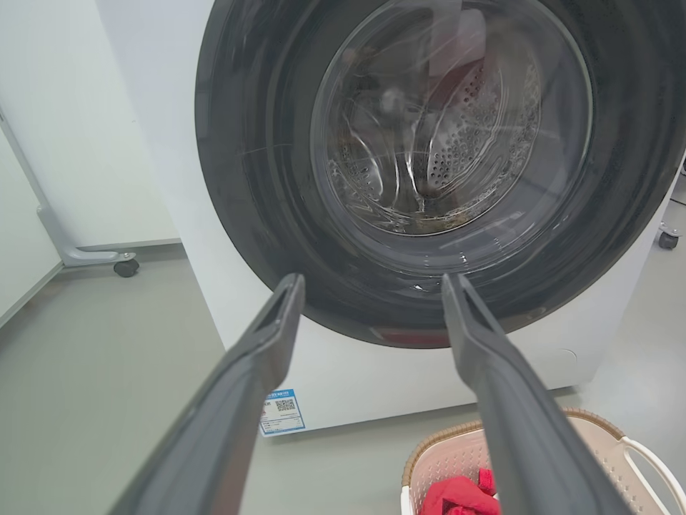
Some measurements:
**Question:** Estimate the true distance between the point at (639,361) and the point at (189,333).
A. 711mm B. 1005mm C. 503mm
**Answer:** B. 1005mm

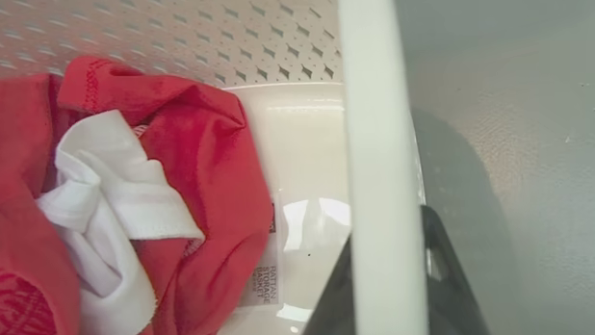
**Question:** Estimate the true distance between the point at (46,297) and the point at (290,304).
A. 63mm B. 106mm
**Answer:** B. 106mm

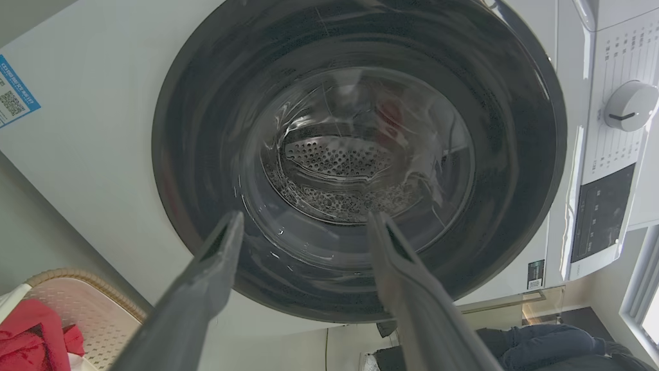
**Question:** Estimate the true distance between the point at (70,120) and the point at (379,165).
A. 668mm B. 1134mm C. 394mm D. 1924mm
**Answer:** C. 394mm

